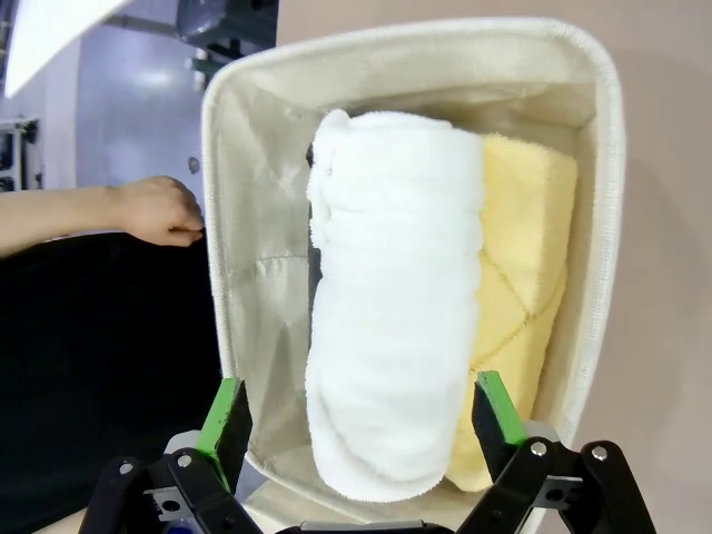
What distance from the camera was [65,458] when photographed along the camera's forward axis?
32.0 centimetres

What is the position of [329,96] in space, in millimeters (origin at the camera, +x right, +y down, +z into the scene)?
(-15, -110, 233)

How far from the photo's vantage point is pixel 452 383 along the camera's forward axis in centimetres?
17.4

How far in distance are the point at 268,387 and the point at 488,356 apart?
162 millimetres

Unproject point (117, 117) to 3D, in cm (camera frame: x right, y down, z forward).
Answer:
(-115.0, -75.7, 161.9)

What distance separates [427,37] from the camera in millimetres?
154

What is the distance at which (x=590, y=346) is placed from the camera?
134 mm

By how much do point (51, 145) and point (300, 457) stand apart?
8.644ft

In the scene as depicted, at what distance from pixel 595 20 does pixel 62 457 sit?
0.609 m

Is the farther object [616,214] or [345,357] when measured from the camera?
[345,357]

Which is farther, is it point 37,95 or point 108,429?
point 37,95

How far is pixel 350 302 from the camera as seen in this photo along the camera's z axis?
16.7 cm

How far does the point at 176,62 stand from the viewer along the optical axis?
1372 mm

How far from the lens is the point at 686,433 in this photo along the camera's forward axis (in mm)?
210

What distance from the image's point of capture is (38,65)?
2.248ft

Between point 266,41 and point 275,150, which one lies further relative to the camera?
point 266,41

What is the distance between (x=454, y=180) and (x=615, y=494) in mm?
123
